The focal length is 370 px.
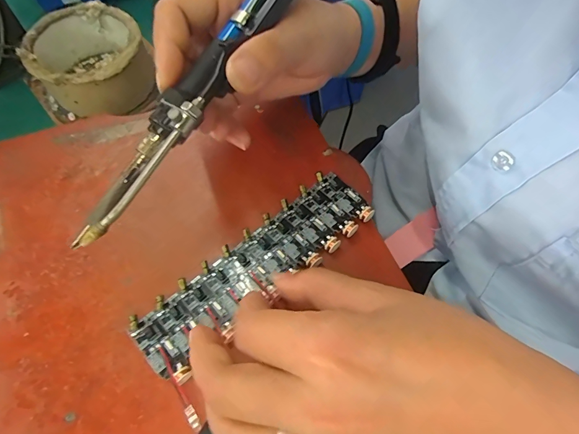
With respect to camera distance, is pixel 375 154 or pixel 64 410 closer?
pixel 64 410

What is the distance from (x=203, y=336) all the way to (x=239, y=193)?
0.104 m

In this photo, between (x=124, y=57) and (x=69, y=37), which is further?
(x=69, y=37)

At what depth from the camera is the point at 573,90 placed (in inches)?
7.08

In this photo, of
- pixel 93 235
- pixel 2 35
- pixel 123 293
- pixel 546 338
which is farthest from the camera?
pixel 2 35

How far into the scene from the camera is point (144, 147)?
0.191 meters

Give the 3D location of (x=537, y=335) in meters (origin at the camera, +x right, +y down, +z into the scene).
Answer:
(0.195, 0.093, 0.271)

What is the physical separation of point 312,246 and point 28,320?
0.165 m

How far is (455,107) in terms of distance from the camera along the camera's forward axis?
22.5 cm

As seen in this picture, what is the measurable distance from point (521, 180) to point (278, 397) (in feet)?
0.558

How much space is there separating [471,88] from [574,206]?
0.089 m

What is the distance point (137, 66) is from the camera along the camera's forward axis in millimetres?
308

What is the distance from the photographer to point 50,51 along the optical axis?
0.333m

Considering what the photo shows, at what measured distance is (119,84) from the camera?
1.003 feet

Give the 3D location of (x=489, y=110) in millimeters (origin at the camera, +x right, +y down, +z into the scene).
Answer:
(117, -62, 208)

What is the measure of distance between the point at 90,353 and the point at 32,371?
2.9cm

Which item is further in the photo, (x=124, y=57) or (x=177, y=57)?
(x=124, y=57)

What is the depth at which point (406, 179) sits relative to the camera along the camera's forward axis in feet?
1.196

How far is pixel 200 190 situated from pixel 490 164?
0.599ft

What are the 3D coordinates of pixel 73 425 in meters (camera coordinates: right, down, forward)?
(-0.107, 0.105, 0.188)

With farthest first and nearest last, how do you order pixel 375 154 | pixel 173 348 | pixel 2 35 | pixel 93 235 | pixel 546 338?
pixel 375 154
pixel 2 35
pixel 546 338
pixel 173 348
pixel 93 235

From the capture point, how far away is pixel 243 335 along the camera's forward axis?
15.4cm

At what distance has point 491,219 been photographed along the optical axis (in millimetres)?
210
